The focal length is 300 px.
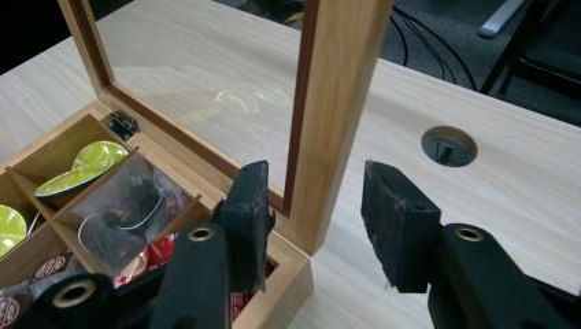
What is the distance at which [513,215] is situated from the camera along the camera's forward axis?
0.238m

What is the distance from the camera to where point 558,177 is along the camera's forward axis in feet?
0.832

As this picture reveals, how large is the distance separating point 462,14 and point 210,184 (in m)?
1.700

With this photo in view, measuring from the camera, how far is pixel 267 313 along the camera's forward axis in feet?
0.486

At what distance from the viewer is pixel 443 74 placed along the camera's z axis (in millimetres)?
1229

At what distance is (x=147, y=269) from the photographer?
0.531 feet

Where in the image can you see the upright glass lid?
[322,103]

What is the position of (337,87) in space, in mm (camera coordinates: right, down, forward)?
(16, -26, 99)

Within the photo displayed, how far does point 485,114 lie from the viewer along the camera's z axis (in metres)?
0.300

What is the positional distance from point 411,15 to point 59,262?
66.65 inches

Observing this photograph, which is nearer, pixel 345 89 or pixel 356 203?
pixel 345 89

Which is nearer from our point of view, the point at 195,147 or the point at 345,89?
the point at 345,89

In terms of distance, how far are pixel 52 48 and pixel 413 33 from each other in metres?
1.409

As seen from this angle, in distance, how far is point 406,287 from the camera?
0.074 meters

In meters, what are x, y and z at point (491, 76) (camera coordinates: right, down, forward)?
(0.531, -0.233, 0.780)

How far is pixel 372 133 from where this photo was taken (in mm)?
300

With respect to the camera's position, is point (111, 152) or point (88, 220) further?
point (111, 152)

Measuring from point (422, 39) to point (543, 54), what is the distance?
758mm
